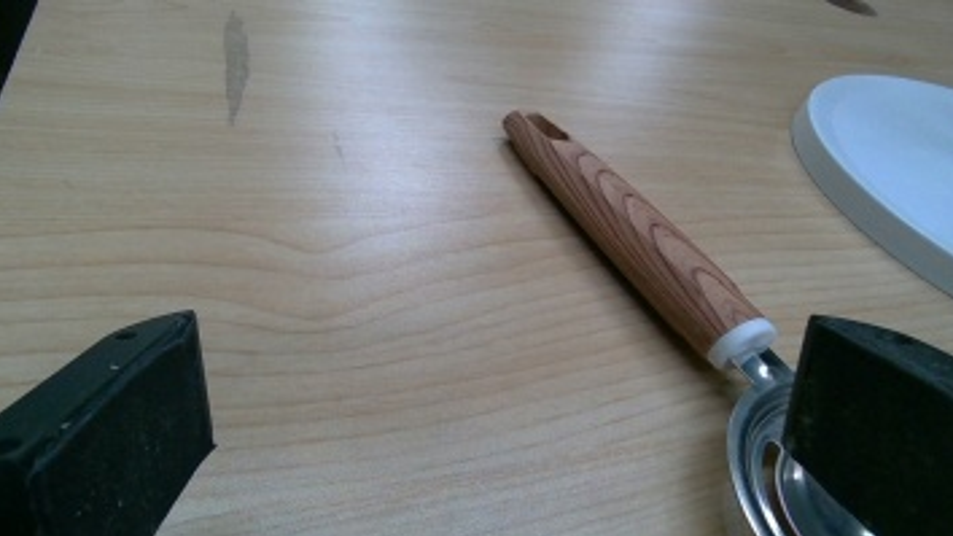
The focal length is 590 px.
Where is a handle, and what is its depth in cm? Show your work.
Position in the image: (685, 284)
Edges: (610, 257), (657, 213)
Size in the image = √((657 - 610)² + (257 - 213)²) = 64 px
Physical size ≈ 1.9 cm
Depth = focal length · physical size / size in the image = 590 · 1.9 / 64 = 17.5 cm
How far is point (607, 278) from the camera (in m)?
0.182
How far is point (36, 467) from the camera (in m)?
0.053
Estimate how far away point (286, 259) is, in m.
0.163
